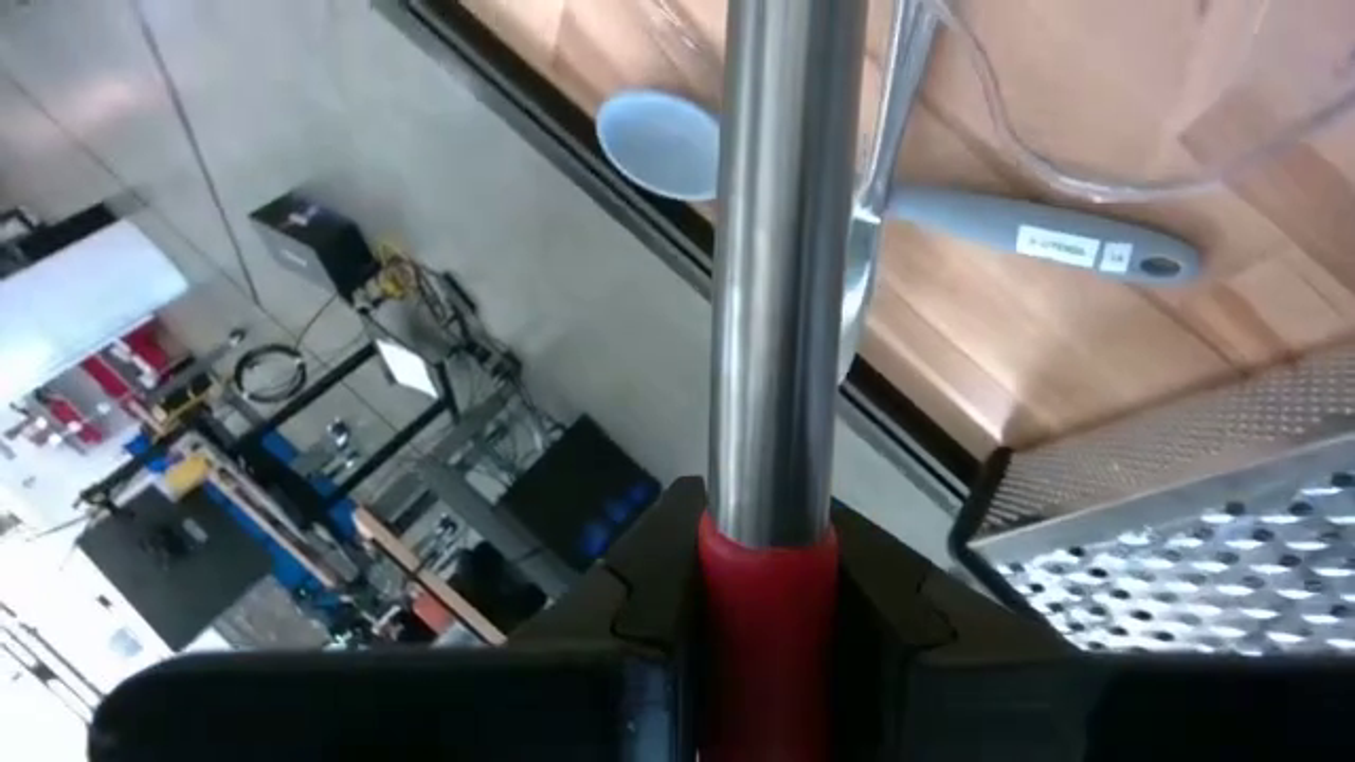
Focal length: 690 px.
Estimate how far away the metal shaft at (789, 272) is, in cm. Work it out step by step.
Real span ≈ 1.3 cm
Edge pixels: (716, 268), (841, 275)
Span in pixels = √((841 - 716)² + (275 - 268)²) = 125 px
Distance from the camera = focal length × real span / span in pixels = 690 × 1.3 / 125 = 7.2 cm
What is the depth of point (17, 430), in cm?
436.9
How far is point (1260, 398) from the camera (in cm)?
24.6
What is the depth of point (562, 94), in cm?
38.9
